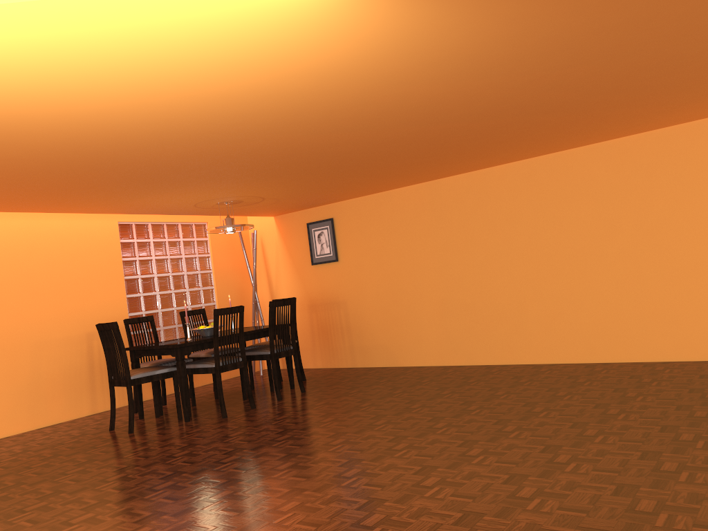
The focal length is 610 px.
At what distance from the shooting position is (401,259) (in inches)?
233

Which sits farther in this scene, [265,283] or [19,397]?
[265,283]

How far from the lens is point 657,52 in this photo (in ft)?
8.89

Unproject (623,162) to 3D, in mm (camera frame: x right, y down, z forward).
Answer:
(2049, -781, 4666)

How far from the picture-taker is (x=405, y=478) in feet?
8.72

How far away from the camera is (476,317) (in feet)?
17.9

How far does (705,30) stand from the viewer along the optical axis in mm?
2500

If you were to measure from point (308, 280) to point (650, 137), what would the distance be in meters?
3.59

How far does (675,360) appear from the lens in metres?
4.52

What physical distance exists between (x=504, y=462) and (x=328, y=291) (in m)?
3.92

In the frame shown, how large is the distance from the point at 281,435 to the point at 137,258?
299 centimetres

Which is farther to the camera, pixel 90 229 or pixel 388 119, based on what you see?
pixel 90 229

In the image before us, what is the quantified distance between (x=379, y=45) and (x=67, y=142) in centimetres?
167

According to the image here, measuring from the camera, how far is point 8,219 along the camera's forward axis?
5019mm

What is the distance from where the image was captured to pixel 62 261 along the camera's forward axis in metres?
5.34

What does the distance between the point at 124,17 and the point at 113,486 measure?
91.1 inches

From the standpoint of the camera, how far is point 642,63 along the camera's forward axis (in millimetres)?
2846

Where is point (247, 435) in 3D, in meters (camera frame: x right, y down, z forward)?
(-0.67, 1.07, 3.85)

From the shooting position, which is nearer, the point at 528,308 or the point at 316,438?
the point at 316,438

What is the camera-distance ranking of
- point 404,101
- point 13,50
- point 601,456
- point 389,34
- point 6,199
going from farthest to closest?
point 6,199 > point 404,101 > point 601,456 > point 389,34 > point 13,50

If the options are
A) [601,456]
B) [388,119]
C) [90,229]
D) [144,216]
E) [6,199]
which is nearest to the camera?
[601,456]

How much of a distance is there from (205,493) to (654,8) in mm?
2700

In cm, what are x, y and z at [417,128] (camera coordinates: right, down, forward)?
(37, -80, 358)
